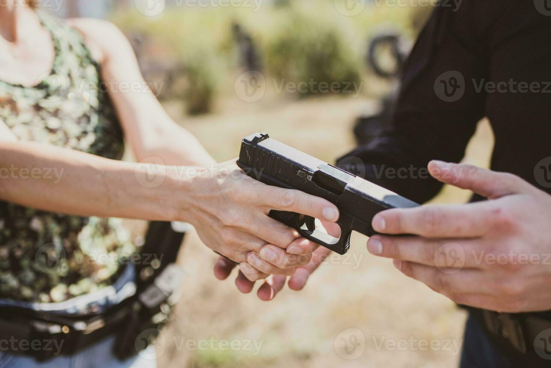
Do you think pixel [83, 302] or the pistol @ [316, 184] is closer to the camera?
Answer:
the pistol @ [316, 184]
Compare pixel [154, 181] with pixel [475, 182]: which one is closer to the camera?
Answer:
pixel [475, 182]
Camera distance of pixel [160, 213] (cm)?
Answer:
51.1 cm
